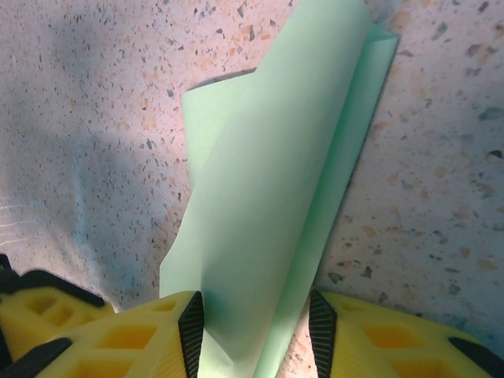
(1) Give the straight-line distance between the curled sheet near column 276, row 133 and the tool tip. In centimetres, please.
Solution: About 5.2 cm.
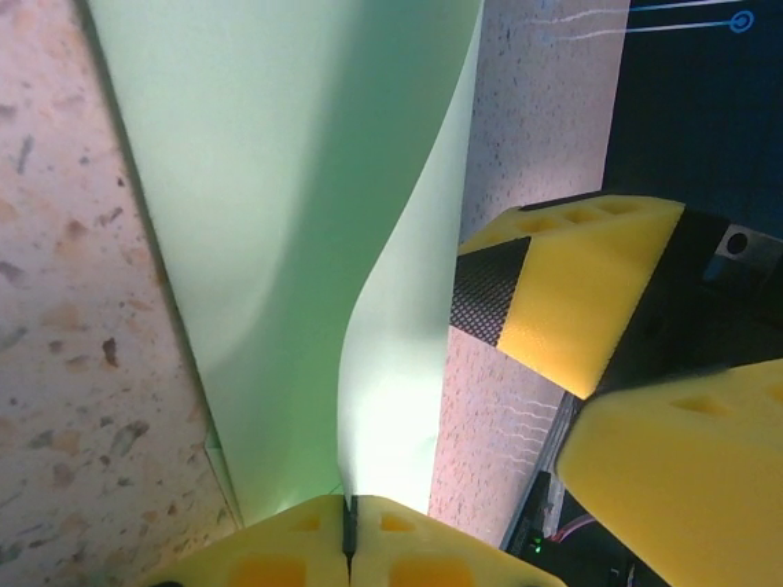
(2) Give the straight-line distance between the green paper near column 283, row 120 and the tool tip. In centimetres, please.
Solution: About 6.7 cm.
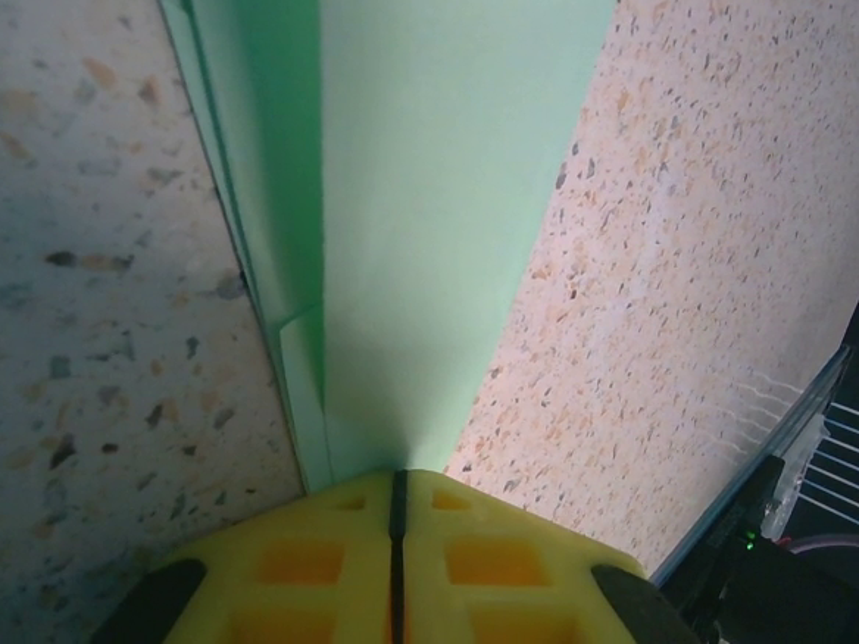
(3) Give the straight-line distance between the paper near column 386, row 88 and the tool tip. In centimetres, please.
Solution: About 6.3 cm.
